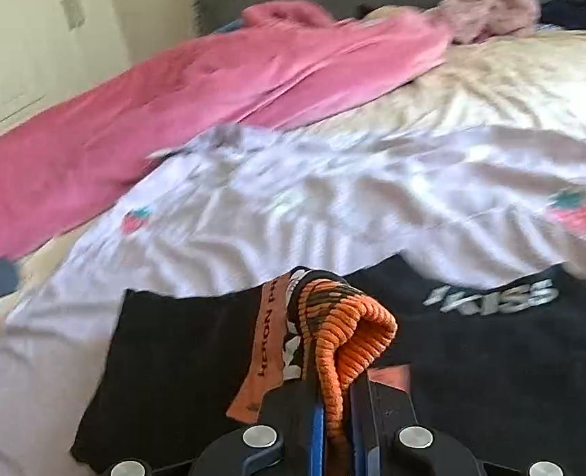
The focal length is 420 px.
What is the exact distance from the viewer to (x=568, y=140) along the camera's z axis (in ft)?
1.402

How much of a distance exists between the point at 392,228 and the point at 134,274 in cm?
29.1

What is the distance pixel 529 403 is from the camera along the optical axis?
202 mm

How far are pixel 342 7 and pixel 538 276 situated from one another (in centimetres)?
188.6

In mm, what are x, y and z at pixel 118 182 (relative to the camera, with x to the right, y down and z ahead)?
(-339, -107, 765)

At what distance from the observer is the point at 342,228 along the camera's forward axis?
409 millimetres

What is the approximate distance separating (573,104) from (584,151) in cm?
28.6

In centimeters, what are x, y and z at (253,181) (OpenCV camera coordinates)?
(-5.4, -7.5, 56.5)

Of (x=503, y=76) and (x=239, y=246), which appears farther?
(x=503, y=76)

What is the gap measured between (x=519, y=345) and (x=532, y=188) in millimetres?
216

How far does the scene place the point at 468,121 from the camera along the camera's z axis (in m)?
0.637

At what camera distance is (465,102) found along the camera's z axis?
72.1 centimetres

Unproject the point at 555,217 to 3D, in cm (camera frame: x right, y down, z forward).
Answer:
(24.3, -2.1, 34.0)

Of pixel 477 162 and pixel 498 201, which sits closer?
pixel 498 201

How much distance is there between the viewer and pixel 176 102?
807 millimetres

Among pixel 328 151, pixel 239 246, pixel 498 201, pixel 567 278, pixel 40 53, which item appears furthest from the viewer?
pixel 40 53

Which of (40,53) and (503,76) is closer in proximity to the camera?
(503,76)

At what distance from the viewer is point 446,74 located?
937mm

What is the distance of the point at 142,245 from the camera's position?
0.517 meters

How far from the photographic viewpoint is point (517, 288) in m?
0.268

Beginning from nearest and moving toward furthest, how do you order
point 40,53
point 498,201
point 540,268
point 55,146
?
point 540,268 < point 498,201 < point 55,146 < point 40,53

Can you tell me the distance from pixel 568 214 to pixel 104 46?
9.407 ft

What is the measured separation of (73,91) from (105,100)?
1.485 m
